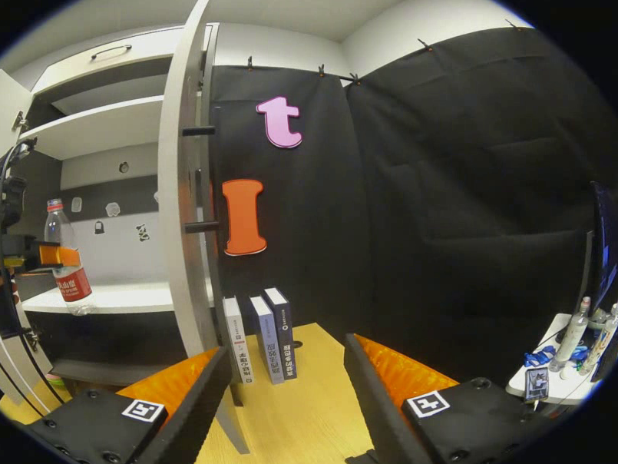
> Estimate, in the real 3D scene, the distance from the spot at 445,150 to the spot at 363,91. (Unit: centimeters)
approx. 61.2 cm
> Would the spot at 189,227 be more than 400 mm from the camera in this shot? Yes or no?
no
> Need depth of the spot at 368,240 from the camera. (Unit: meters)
approx. 1.146 m
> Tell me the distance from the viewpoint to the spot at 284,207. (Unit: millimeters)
approx. 996 mm
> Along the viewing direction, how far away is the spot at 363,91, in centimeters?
approx. 108.8 cm
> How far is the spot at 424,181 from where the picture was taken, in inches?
approx. 34.9 in
